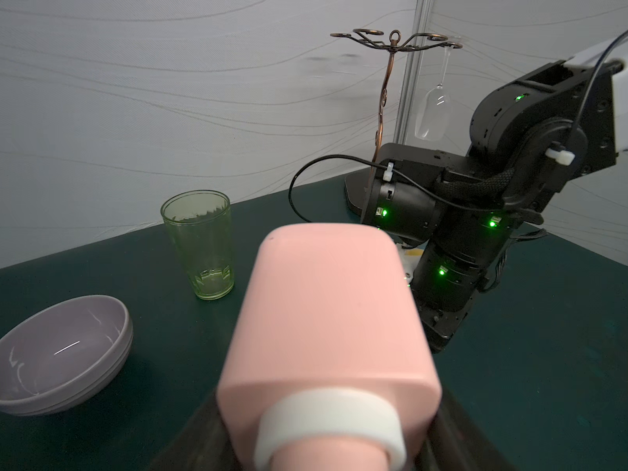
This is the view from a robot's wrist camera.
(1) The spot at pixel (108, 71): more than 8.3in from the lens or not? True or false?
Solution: True
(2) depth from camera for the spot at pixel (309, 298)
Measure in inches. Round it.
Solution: 3in
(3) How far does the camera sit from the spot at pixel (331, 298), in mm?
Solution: 76mm
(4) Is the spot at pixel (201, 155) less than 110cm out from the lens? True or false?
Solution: True
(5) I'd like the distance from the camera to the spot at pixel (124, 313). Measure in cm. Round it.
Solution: 31cm
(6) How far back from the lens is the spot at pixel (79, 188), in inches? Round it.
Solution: 19in
